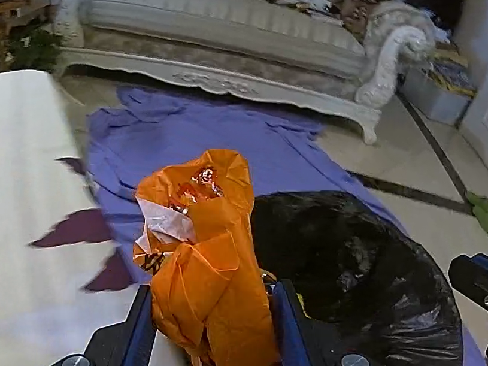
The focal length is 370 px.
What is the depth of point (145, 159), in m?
1.266
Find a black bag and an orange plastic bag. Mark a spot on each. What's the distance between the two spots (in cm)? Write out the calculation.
Black bag: pixel (360, 276), depth ≈ 38.0 cm
Orange plastic bag: pixel (211, 303), depth ≈ 10.6 cm
Difference in the image plane ≈ 17.1 cm
Depth difference = 38.0 − 10.6 = 27.4 cm
Straight-line distance = √(difference in the image plane² + depth difference²) = √(17.1² + 27.4²) = 32.3 cm
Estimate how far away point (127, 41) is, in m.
1.498
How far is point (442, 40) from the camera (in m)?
2.211
